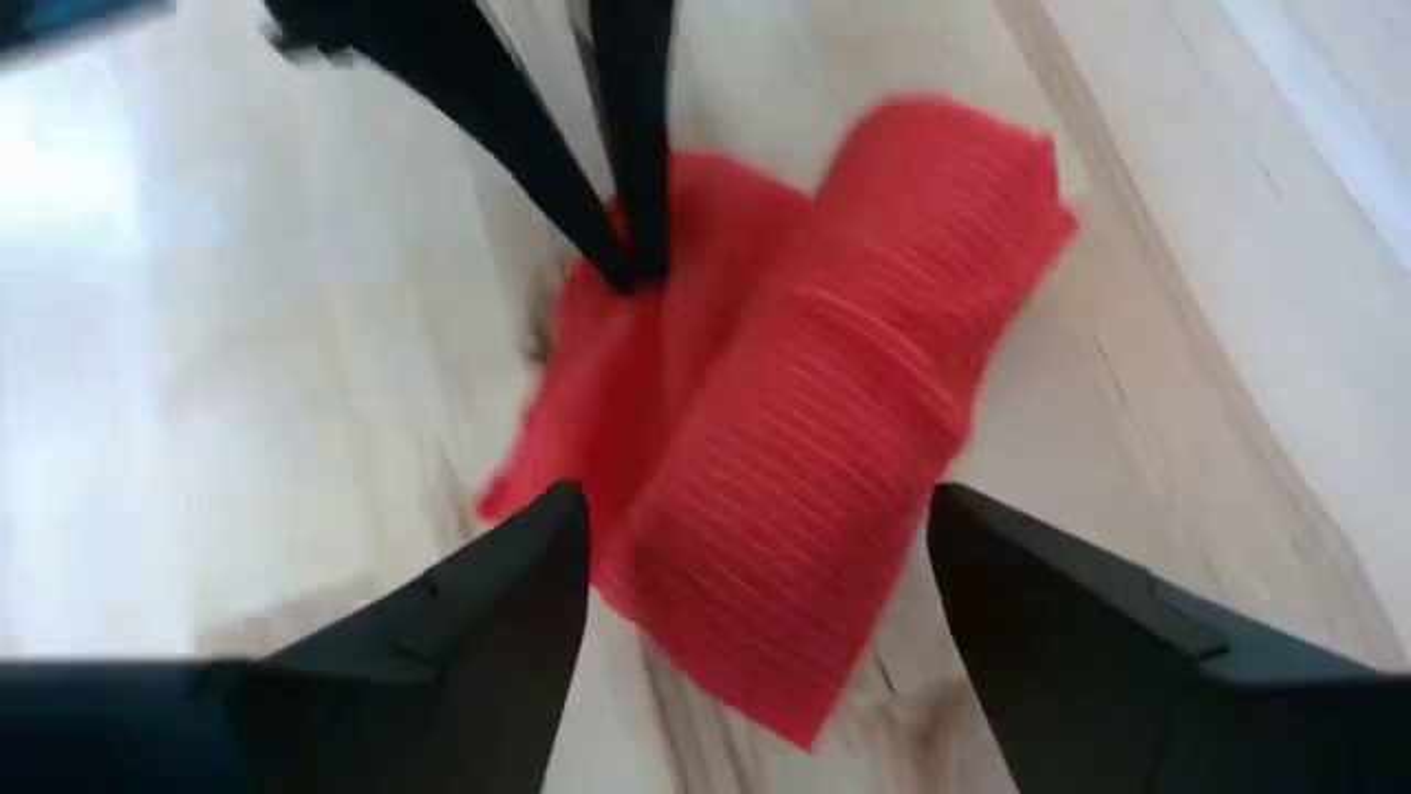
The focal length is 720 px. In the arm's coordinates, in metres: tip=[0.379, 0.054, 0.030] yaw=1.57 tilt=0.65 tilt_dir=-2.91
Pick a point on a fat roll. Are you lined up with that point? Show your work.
Fat roll: at (874, 398)
Where the gripper would land, going straight down: (773, 514)
Error right in the image ≈ 0.016 m
Error up in the image ≈ 0.017 m
Image right, in the arm's axes = (cos(yaw), sin(yaw)) = (cos(1.57), sin(1.57)) = (0.001, 1.000)
Image up, in the arm's axes = (-sin(yaw), cos(yaw)) = (-1.000, 0.001)
Move = error right * image right + error up * image up = 0.016 * (0.001, 1.000) + 0.017 * (-1.000, 0.001) = (-0.017, 0.016) m
Target = tip + move = (0.379, 0.054) + (-0.017, 0.016) = (0.362, 0.070) m
Distance to move = sqrt((-0.017)^2 + 0.016^2) = 0.023 m
Lined up (within 0.02 m)? 0.023 >= 0.02, so no
